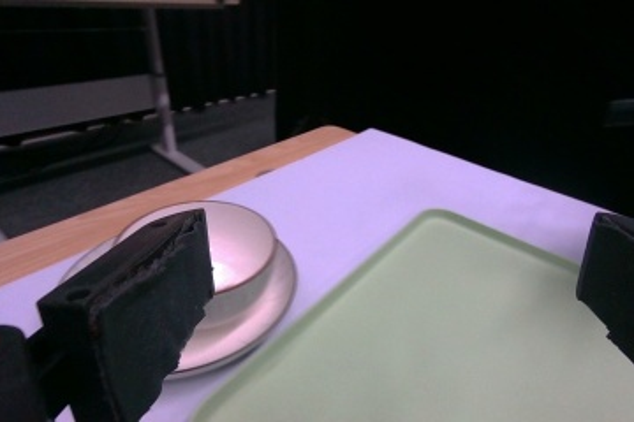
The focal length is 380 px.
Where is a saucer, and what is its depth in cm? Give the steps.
Position in the image: (221, 343)
Edge pixels: (191, 375), (295, 265)
Span in pixels = √((295 - 191)² + (375 - 265)²) = 151 px
Real span ≈ 11.7 cm
Distance = focal length · real span / span in pixels = 380 · 11.7 / 151 = 29.4 cm
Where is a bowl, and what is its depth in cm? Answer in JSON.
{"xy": [243, 241], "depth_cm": 32.8}
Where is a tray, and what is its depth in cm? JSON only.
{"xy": [453, 336], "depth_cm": 32.9}
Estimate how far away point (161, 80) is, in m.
1.652
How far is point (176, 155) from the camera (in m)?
1.774
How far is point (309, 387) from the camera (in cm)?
27.3
